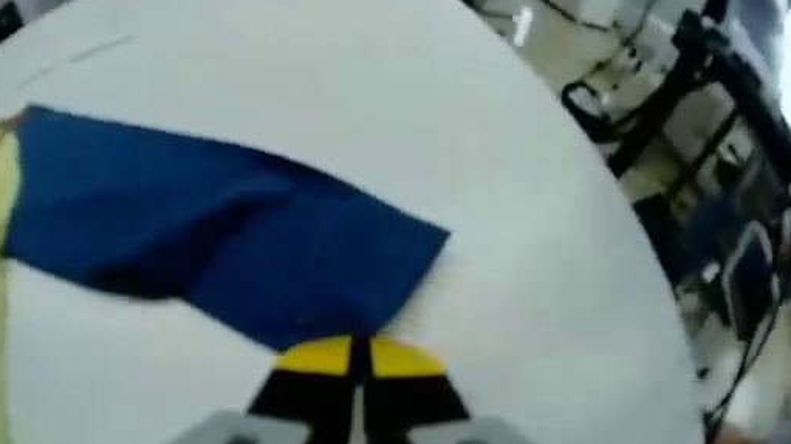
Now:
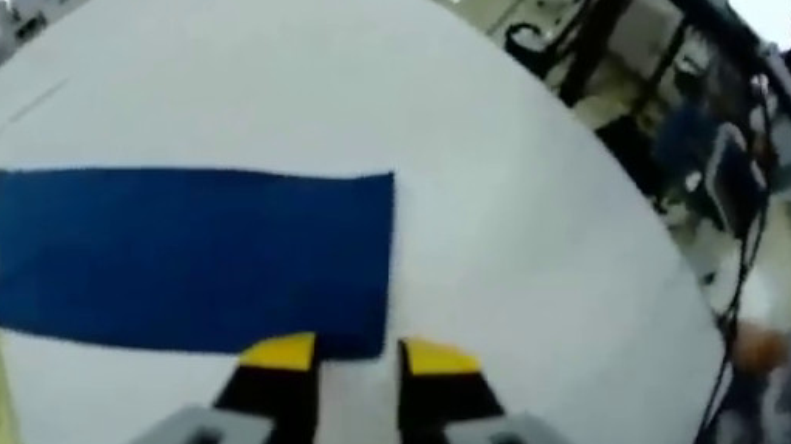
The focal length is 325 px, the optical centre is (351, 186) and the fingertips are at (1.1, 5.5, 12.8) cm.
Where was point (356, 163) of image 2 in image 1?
[397, 187]
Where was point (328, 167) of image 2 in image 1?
[371, 183]
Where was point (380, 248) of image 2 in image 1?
[407, 274]
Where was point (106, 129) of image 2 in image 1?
[164, 96]
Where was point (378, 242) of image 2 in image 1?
[407, 268]
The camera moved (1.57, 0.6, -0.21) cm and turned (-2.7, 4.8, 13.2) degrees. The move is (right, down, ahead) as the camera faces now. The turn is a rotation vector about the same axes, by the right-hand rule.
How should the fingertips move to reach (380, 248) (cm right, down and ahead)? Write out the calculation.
In image 1: (407, 274)
Lens distortion: too large to triangulate
Depth by eye ~ 14.6 cm
Right of the camera = (x - centre x) * depth / focal length = (380 - 351) * 14.6 / 325 = 1.3 cm
Down from the camera = (y - centre y) * depth / focal length = (248 - 186) * 14.6 / 325 = 2.8 cm
Offset = (right, down, depth) - fingertips = (1.3, 2.8, 14.6) - (1.1, 5.5, 12.8) = (0.2, -2.7, 1.8) cm
Between the fingers? no
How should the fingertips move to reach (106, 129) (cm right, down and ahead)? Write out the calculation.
In image 1: (164, 96)
Lens distortion: too large to triangulate
Depth by eye ~ 21.6 cm
Right of the camera ~ -21.0 cm
Down from the camera ~ -4.9 cm
Offset = (right, down, depth) - fingertips = (-21.0, -4.9, 21.6) - (1.1, 5.5, 12.8) = (-22.1, -10.4, 8.8) cm
Between the fingers? no
